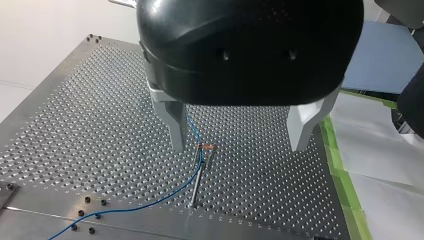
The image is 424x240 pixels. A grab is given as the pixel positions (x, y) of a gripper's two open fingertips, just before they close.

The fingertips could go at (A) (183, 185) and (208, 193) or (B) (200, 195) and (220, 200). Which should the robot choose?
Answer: A

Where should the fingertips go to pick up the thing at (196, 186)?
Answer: [[188, 188], [202, 192]]

